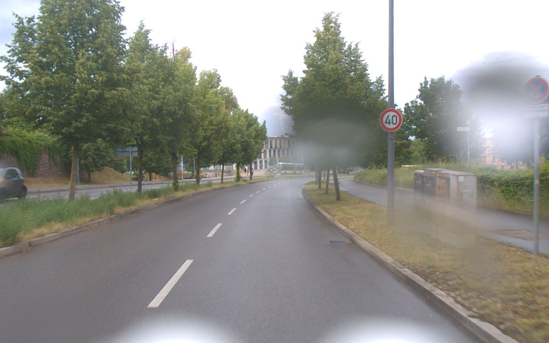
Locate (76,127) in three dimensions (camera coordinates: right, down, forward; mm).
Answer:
(-5632, -1207, 14081)

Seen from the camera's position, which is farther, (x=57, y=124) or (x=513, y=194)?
(x=513, y=194)

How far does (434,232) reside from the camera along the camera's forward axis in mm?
10851

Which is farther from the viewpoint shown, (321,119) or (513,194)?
(321,119)

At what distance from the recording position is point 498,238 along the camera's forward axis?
10.00 m

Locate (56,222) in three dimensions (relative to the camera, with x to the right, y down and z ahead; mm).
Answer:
(-5505, 1224, 12453)

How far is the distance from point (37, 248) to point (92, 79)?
5.88m

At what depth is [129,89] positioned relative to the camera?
15236 mm

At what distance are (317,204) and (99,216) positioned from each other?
10527 millimetres

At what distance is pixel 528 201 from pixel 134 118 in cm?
1283

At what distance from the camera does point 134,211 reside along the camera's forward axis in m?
17.2

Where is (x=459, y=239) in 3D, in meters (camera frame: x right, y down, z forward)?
(3.54, 1.23, 9.42)

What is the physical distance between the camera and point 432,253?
8.93 m

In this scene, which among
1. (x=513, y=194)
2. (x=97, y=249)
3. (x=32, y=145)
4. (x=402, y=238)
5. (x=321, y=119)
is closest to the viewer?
(x=97, y=249)

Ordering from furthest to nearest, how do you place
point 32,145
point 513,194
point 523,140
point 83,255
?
point 523,140 → point 32,145 → point 513,194 → point 83,255

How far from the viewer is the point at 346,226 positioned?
1307cm

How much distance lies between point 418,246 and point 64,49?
36.6ft

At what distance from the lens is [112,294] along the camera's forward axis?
620 centimetres

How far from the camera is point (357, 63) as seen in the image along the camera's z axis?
22456mm

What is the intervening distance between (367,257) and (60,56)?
34.3 feet

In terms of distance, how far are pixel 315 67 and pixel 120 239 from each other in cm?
1401

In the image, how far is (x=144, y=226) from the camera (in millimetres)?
13562

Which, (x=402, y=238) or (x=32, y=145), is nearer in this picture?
(x=402, y=238)
